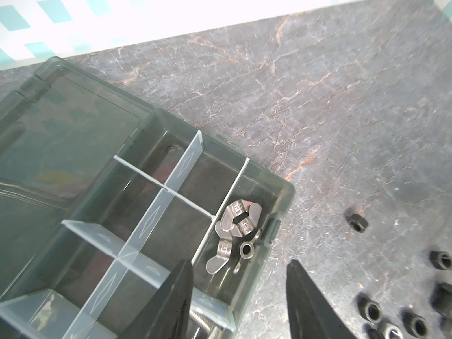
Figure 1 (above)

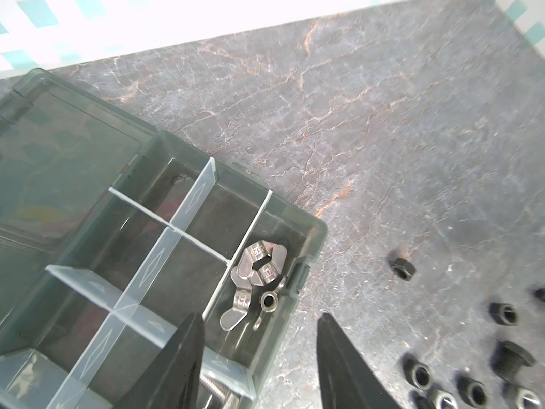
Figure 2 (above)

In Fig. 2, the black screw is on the right.
